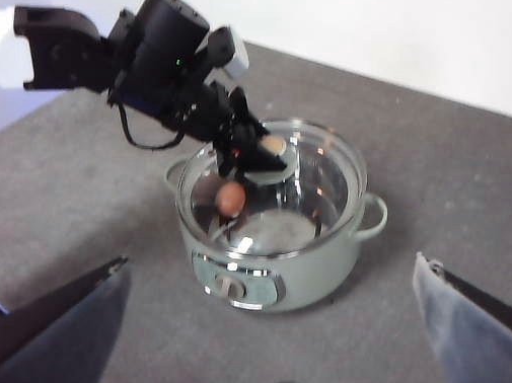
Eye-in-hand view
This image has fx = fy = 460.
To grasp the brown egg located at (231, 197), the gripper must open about 4.2 cm.
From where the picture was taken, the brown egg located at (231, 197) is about 63.8 cm away.
